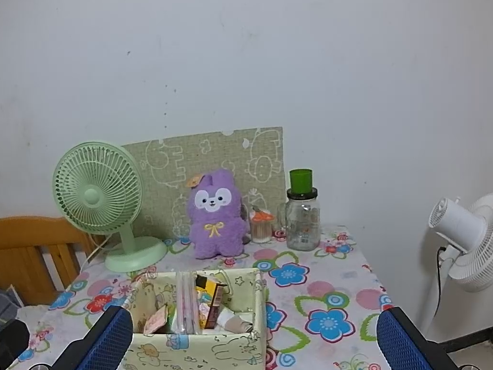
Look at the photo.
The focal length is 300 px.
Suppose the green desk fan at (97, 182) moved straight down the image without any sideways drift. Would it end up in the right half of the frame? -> no
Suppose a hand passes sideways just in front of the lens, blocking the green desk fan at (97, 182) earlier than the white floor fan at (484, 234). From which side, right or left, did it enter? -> left
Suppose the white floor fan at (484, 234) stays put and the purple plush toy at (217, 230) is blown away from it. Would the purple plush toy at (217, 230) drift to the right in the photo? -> no
